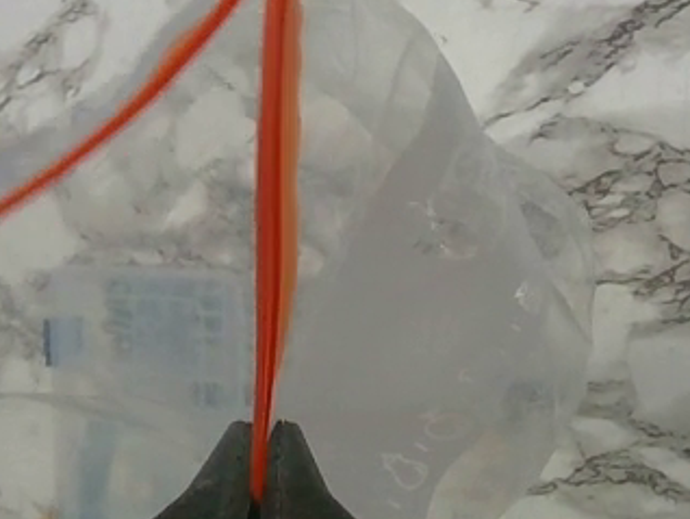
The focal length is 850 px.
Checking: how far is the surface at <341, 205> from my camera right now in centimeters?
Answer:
The surface at <341, 205> sits about 36.1 cm away.
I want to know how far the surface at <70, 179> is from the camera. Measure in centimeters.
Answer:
Its depth is about 51.3 cm.
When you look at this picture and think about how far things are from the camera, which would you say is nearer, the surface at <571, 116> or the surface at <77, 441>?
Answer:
Should be the surface at <571, 116>.
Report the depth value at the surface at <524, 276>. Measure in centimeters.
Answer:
That's 32.7 cm.
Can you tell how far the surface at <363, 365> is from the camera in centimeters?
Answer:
About 35.1 cm.
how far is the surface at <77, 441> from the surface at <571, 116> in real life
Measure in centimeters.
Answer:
Estimated: 35.0 cm.
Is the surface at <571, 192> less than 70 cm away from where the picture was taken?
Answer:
yes
